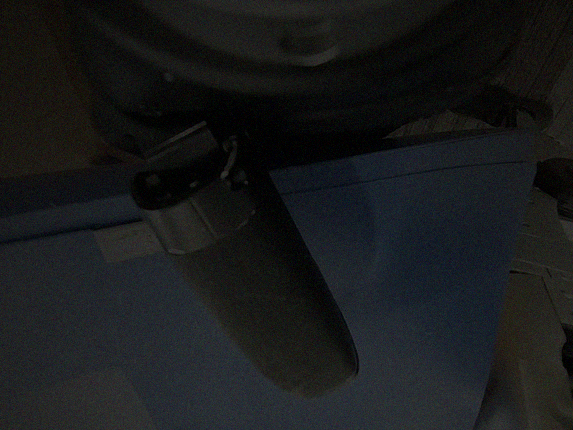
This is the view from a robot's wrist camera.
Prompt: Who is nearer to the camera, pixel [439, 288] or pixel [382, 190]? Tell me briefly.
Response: Should be pixel [382, 190].

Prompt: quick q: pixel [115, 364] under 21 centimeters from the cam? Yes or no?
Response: yes

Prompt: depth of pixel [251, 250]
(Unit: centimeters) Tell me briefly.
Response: Close to 6.4 centimeters.

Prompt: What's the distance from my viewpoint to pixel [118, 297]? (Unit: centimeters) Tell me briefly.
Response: Maybe 10.7 centimeters.

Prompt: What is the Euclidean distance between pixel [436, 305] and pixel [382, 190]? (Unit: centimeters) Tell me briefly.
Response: Somewhere around 8.6 centimeters.

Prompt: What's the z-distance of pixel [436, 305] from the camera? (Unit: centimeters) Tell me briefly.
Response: Close to 15.3 centimeters.

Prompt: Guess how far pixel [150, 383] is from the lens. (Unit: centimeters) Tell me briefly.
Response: Depth: 13.4 centimeters.

